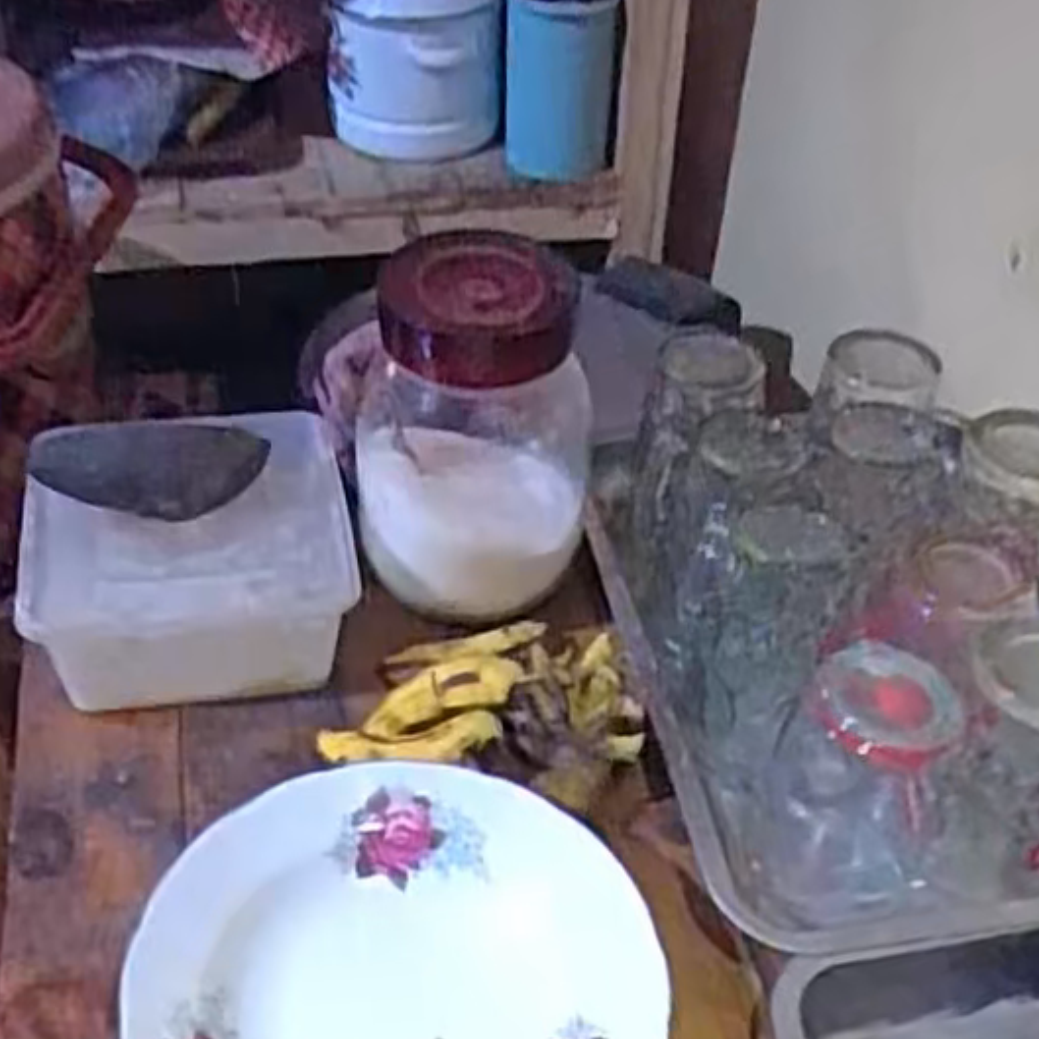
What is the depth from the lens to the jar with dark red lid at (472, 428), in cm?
69.6
